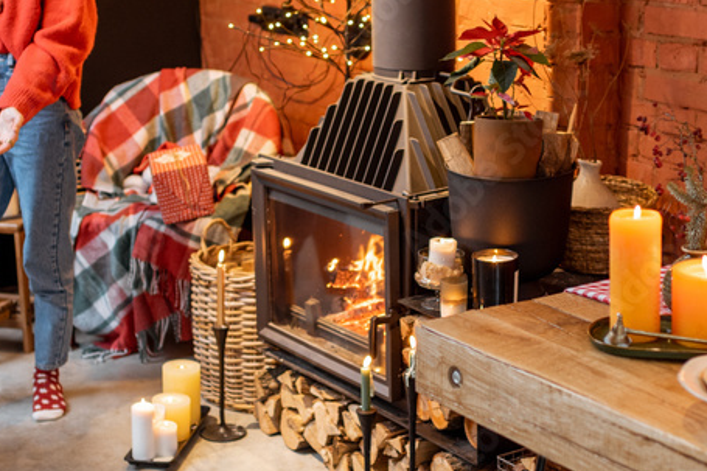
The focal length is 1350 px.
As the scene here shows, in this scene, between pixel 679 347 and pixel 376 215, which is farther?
pixel 376 215

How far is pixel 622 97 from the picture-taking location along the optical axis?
335 cm

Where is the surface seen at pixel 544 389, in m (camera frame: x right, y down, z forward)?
(0.25, 0.21, 1.82)

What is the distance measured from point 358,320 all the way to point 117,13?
84.2 inches

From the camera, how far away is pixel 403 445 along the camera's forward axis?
3.07 m

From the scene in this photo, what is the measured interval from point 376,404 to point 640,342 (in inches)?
49.8

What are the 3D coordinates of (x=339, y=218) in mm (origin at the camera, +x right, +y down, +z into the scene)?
(-33, -40, 3131)

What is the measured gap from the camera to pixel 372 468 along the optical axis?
125 inches

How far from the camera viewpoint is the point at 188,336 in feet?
13.5

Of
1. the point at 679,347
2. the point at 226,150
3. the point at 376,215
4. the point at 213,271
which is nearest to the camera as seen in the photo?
the point at 679,347

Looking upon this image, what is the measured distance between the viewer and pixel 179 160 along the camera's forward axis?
158 inches

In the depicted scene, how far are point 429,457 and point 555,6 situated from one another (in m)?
1.13

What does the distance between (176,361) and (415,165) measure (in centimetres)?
106

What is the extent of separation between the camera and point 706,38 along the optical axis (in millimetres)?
3098

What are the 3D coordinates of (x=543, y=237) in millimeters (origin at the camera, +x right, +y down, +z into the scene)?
(372, 3, 2667)

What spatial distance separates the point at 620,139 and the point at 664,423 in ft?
5.88

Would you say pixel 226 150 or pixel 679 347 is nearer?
pixel 679 347

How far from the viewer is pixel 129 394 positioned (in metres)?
3.83

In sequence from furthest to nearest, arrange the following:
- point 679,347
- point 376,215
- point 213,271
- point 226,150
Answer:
point 226,150 > point 213,271 > point 376,215 > point 679,347

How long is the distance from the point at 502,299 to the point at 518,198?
20 centimetres

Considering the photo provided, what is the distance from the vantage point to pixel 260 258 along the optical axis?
3.43m

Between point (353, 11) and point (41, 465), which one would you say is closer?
point (41, 465)

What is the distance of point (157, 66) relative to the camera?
504 centimetres
